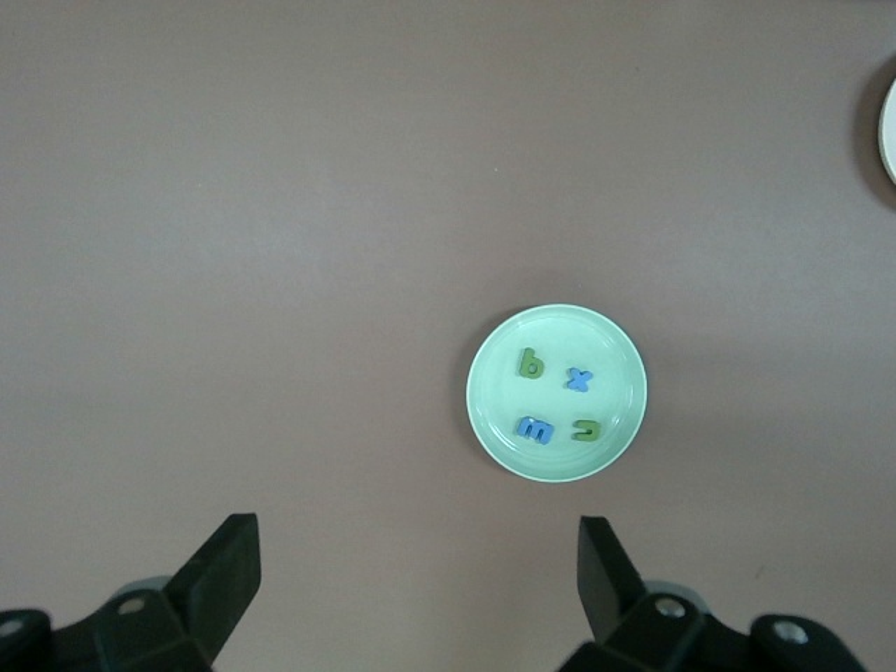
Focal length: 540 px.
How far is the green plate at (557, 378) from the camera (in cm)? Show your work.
Actual size ≈ 20.0 cm
Opposite edges: (493, 457), (621, 329)
Size in the image = √((621 − 493)² + (457 − 329)²) = 181 px
Depth = focal length × actual size / size in the image = 540 × 20.0 / 181 = 59.7 cm
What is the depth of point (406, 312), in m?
0.616
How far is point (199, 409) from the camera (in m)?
0.625
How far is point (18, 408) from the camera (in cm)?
62.4
